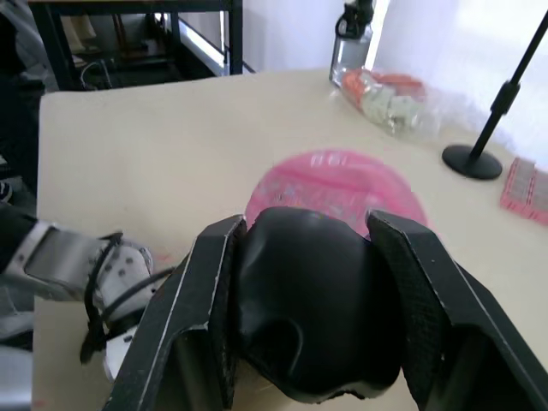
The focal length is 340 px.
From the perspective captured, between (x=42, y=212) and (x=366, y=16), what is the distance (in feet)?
2.460

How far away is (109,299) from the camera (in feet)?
0.886

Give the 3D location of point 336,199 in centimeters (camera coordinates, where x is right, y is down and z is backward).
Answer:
(5.1, -0.2, -27.5)

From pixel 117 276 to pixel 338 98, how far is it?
66.9 centimetres

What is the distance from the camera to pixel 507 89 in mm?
535

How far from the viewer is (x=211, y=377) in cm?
6.0

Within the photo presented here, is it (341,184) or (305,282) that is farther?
(341,184)

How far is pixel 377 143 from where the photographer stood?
65.1 cm

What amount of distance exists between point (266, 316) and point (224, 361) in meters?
0.011

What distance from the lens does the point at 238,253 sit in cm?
8.0

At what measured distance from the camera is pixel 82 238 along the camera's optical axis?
0.299m

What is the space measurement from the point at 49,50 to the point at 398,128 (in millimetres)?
1317

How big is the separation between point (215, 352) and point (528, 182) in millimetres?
686

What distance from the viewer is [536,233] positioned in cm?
49.3

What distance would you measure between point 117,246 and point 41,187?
28.4 centimetres

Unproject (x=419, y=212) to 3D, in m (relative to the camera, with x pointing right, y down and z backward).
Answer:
(0.125, 0.010, -0.290)

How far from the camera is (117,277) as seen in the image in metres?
0.281

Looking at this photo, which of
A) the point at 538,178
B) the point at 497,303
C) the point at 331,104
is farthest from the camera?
the point at 331,104

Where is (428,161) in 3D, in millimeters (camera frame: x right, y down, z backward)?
(285, -75, -618)

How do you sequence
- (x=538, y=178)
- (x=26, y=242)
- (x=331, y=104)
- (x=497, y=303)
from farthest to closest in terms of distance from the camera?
1. (x=331, y=104)
2. (x=538, y=178)
3. (x=26, y=242)
4. (x=497, y=303)

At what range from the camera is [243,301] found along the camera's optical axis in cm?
6.8

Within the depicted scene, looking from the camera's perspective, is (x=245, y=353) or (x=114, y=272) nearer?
(x=245, y=353)
